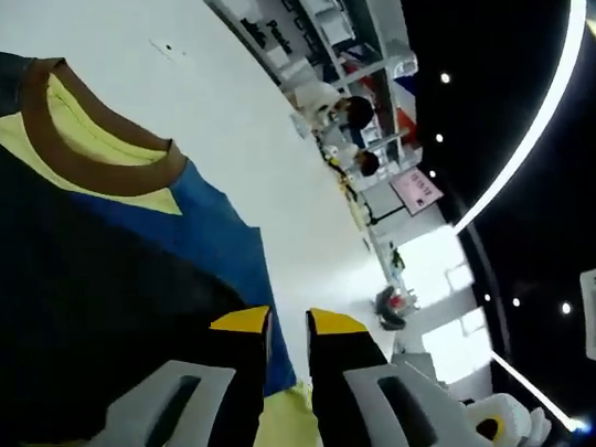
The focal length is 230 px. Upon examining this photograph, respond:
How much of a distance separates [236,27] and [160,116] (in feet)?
6.045

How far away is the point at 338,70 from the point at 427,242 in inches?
182.52

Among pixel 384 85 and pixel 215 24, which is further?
pixel 384 85

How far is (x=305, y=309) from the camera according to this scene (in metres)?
0.264

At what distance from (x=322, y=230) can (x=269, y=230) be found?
24.7 centimetres

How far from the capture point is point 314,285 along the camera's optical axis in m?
0.323

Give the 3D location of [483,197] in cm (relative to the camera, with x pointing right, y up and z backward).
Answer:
(289.5, 34.6, -276.9)

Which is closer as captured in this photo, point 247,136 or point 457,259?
point 247,136

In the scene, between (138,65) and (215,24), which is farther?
(215,24)

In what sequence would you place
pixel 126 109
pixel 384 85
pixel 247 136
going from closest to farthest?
1. pixel 126 109
2. pixel 247 136
3. pixel 384 85

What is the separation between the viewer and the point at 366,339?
82mm

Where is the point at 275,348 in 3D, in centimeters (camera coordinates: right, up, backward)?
(-1.6, -9.7, -16.4)

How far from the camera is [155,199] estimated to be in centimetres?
12.8

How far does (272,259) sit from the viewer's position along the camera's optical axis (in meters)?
0.246

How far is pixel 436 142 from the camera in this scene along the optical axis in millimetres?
4170

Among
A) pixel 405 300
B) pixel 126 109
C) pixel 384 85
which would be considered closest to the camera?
pixel 126 109

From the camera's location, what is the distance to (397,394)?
50 millimetres

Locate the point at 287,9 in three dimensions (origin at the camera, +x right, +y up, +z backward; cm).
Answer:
(-7.5, 220.8, -166.8)

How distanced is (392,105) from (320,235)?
9.781ft

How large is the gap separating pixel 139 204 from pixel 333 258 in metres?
0.417

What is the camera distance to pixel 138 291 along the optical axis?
9.3cm

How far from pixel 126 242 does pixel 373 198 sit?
5.062 metres

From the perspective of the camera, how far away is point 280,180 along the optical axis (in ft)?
1.270
